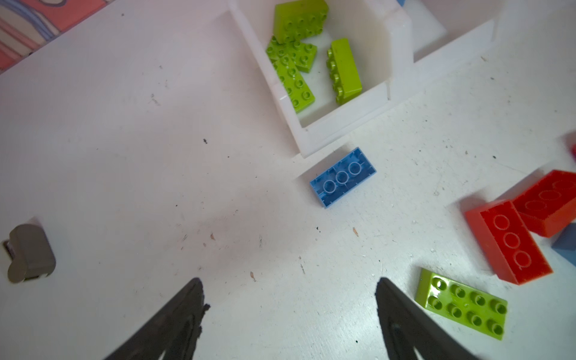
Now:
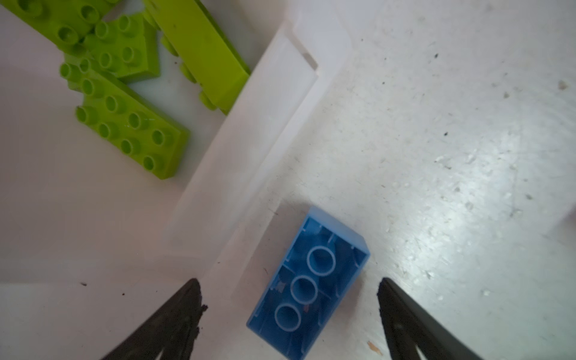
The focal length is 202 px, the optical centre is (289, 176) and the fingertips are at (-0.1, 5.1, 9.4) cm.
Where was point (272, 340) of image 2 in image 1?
[319, 192]
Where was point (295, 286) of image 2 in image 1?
[338, 174]
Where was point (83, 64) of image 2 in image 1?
[281, 51]
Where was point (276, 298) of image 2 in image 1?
[328, 176]
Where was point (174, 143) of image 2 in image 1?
[309, 101]
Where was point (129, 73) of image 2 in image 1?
[300, 65]
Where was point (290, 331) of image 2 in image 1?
[328, 193]
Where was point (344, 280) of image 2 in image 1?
[362, 178]
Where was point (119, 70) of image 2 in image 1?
[296, 62]
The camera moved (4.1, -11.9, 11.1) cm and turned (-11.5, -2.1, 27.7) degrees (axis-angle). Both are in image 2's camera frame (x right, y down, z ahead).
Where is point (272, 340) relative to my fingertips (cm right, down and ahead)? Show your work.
In image 1: (319, 192)
Lens distortion: small
Corrected for the turn = (319, 192) rotated by (11.5, 2.1, -27.7) degrees = (321, 135)
Parallax in y = 135 - 340 = -205 px
Pixels from centre = 135 - 176 = -41 px
Depth = (focal length · move down - pixels from centre · move ahead) / parallax = (202 · (-11.9) - (-41) · 11.1) / (-205) = (-2403.8 - (-455.1)) / (-205) = -1948.7 / (-205) = 9.5 cm
Right of the camera ≈ -0.8 cm
Down from the camera ≈ 7.2 cm
Offset = (right, down, depth) - fingertips = (-0.8, 7.2, 9.5) - (-0.1, 5.1, 9.4) = (-0.7, 2.1, 0.1) cm
Between the fingers? no
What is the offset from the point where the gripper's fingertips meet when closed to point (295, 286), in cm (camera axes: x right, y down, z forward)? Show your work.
In image 1: (338, 174)
Lens distortion: small
Corrected for the turn = (338, 174) rotated by (11.5, 2.1, -27.7) degrees = (331, 109)
Parallax in y = 109 - 286 = -177 px
Pixels from centre = 109 - 176 = -67 px
Depth = (focal length · move down - pixels from centre · move ahead) / parallax = (202 · (-11.9) - (-67) · 11.1) / (-177) = (-2403.8 - (-743.7)) / (-177) = -1660.1 / (-177) = 9.4 cm
Right of the camera ≈ 0.3 cm
Down from the camera ≈ 4.8 cm
Offset = (right, down, depth) - fingertips = (0.3, 4.8, 9.4) - (-0.1, 5.1, 9.4) = (0.4, -0.3, 0.0) cm
Between the fingers? yes
